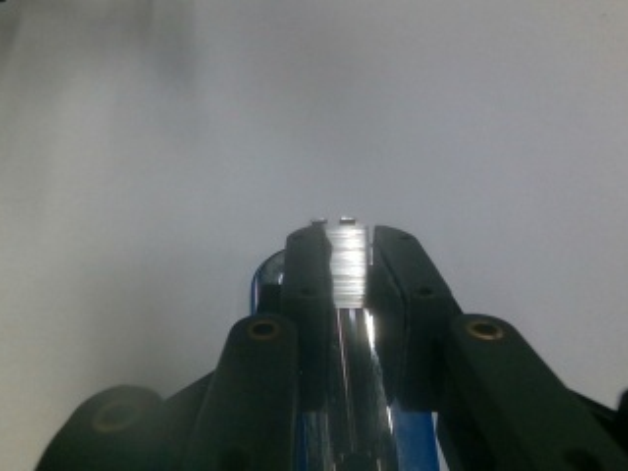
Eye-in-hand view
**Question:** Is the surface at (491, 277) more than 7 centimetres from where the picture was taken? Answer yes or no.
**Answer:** yes

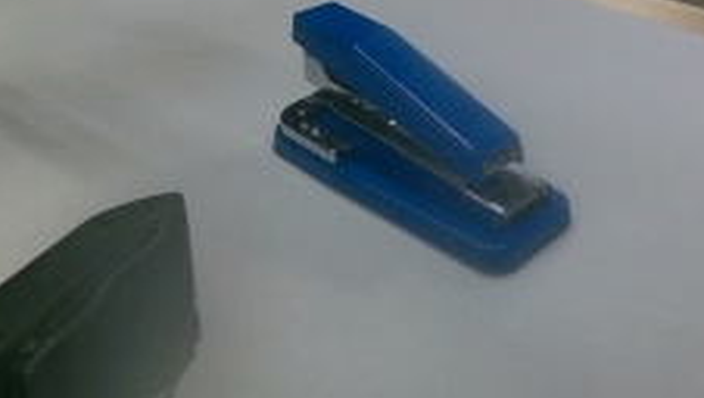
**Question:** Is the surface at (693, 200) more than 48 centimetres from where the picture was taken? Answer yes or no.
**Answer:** no

